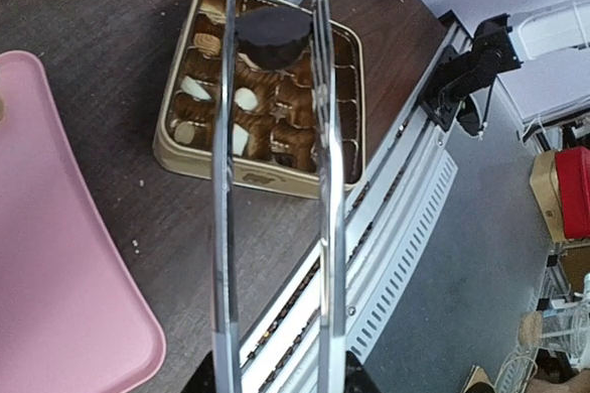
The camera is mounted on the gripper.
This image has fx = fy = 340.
- Align with the pink tray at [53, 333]: left or right?
- left
- how much further forward from the gripper tips to the pink tray
Report lengths in millimeters.
- 82 millimetres
